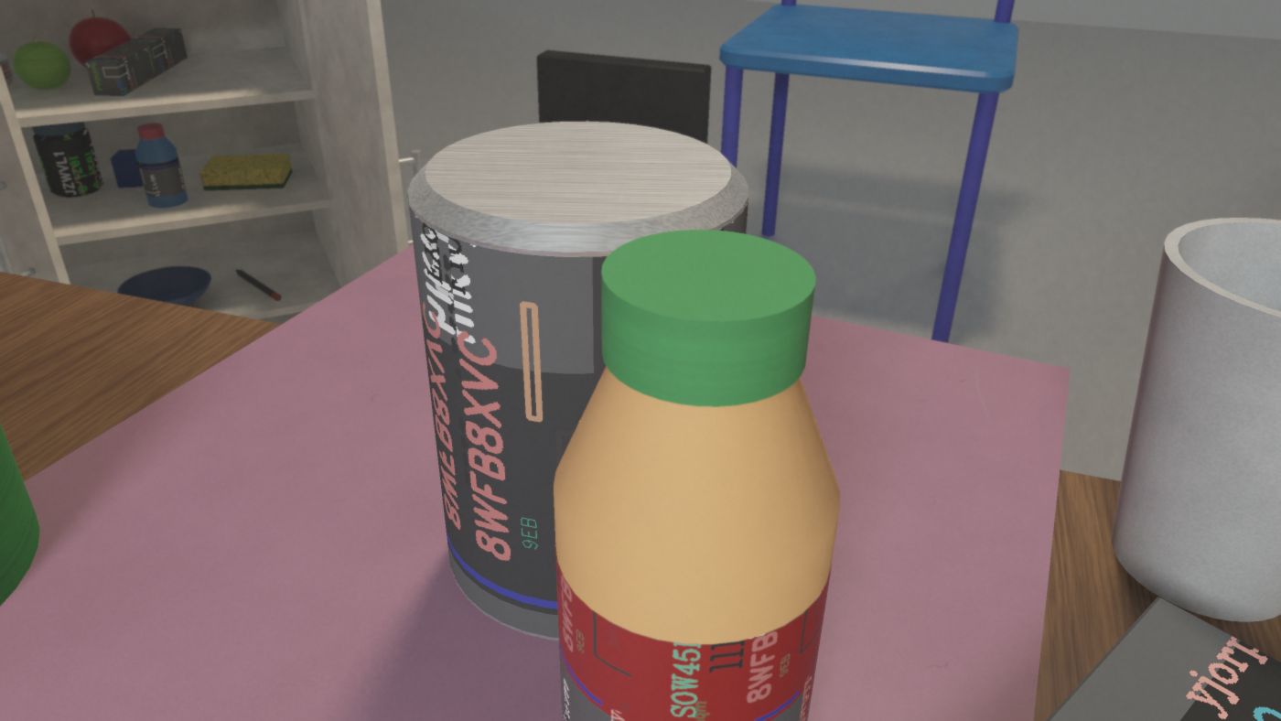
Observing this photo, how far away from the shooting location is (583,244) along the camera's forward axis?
17.8cm

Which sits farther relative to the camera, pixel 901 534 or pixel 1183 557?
pixel 901 534

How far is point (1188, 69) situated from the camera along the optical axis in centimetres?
334.2

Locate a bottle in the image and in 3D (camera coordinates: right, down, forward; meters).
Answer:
[696,491], at (0.008, 0.018, 0.131)

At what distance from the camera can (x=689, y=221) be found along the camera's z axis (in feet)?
0.61

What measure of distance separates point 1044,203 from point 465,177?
2235 mm

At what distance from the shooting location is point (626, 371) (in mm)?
131

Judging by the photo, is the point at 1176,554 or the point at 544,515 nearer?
the point at 544,515

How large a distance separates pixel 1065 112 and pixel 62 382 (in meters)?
3.00

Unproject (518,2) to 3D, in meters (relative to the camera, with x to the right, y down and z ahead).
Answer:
(-0.544, -1.594, 4.241)

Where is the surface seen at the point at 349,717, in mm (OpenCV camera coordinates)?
(-65, 80, 214)

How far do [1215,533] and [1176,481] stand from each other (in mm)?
15

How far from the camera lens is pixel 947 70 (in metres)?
1.37

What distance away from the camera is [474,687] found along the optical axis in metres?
0.22

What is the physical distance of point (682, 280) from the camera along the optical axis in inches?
5.17

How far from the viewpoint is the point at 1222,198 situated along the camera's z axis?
223.8 centimetres

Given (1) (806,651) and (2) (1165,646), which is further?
(2) (1165,646)

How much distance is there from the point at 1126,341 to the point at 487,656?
164.9 cm
